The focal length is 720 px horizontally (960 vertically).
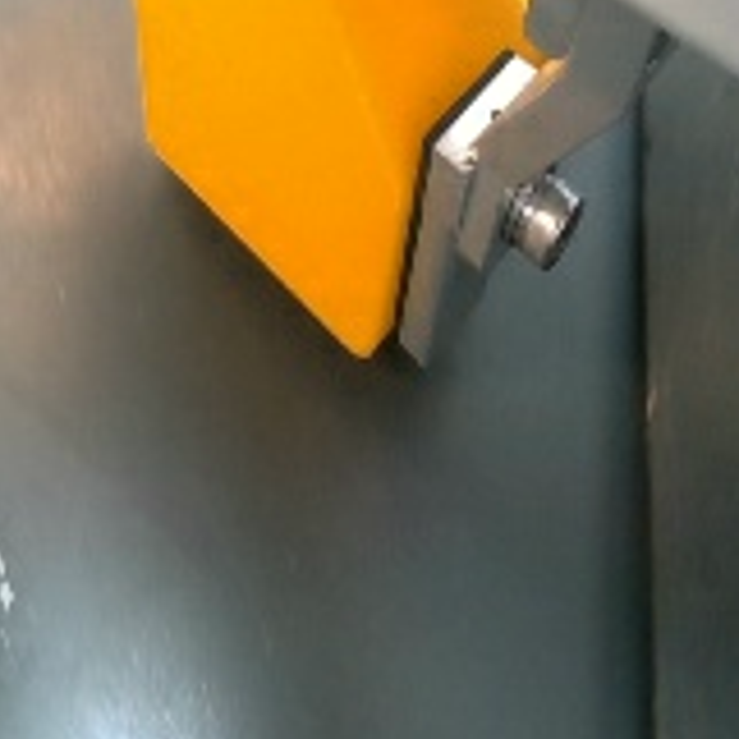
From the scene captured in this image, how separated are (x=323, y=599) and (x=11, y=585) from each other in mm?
55

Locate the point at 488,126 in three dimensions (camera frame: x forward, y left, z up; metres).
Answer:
(0.109, -0.018, 0.027)

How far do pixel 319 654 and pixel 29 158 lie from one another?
4.15 inches

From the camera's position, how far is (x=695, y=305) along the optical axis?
0.481 ft

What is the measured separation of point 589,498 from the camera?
14.5cm

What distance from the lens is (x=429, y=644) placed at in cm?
12.9

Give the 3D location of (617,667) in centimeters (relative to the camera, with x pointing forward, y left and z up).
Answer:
(13.3, -4.2, -3.9)

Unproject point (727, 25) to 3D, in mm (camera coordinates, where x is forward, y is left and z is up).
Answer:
(66, -31, 23)

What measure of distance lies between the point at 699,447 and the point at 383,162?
6.8 cm

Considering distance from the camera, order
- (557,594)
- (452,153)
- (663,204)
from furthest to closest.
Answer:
(663,204)
(557,594)
(452,153)

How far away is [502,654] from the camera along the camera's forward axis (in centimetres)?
13.0

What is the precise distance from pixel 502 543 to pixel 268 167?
2.69 inches

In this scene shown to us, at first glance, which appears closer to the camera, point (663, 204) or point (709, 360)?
point (709, 360)

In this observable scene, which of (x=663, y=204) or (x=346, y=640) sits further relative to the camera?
(x=663, y=204)

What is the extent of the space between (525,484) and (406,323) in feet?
0.11

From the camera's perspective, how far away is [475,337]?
6.09 inches

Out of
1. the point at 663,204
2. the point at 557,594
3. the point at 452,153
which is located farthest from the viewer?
the point at 663,204

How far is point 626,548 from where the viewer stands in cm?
14.2

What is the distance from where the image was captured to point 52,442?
131 mm

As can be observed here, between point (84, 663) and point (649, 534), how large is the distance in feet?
0.33

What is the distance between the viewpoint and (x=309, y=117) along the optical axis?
4.74 inches

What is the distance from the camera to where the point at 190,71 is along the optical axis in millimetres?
134
